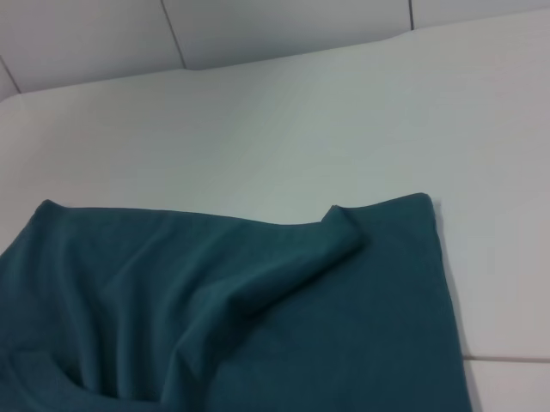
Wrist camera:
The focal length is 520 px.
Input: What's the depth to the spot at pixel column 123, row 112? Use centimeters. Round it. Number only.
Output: 81
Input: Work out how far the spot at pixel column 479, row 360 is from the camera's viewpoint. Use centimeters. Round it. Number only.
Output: 31
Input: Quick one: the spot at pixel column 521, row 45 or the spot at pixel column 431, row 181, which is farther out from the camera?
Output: spot at pixel column 521, row 45
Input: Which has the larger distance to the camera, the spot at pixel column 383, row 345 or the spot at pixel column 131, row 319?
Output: spot at pixel column 131, row 319
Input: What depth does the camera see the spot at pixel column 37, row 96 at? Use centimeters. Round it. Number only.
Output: 100
